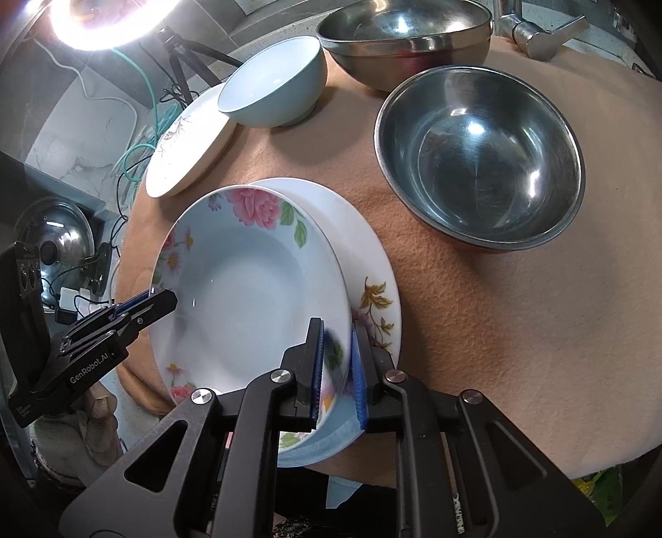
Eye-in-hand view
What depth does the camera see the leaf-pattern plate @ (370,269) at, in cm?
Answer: 13.1 centimetres
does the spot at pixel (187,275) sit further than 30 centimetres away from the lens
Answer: no
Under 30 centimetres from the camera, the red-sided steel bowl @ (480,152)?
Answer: yes
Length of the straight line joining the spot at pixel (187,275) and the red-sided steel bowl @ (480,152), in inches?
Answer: 9.1 inches
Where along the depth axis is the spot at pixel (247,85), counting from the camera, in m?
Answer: 0.206 metres
